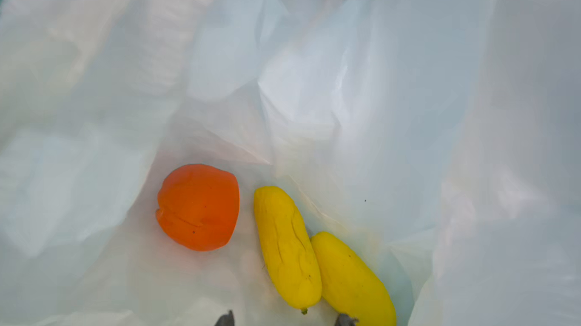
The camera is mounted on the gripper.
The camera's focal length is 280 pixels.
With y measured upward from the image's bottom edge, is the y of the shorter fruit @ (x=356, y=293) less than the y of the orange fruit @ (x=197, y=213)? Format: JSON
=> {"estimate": "yes"}
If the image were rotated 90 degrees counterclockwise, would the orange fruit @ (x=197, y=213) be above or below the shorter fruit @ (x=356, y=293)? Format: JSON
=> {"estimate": "below"}
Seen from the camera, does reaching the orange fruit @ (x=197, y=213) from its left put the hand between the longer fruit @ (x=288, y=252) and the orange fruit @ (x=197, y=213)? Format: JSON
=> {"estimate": "no"}
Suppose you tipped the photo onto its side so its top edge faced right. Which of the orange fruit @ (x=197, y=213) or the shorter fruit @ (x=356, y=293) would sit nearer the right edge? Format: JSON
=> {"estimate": "the orange fruit"}
